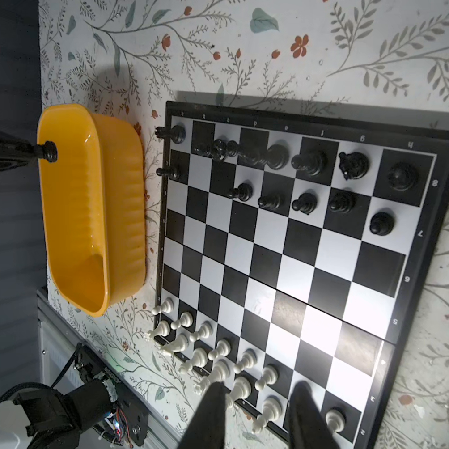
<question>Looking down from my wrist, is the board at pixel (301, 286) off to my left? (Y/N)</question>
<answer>N.</answer>
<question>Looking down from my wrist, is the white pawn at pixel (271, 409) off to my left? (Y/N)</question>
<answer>N.</answer>
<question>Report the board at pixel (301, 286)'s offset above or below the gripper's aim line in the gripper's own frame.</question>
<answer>Down: 72 millimeters.</answer>
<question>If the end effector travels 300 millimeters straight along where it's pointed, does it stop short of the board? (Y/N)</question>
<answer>N.</answer>
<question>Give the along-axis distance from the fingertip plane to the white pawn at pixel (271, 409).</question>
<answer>122 millimeters.</answer>
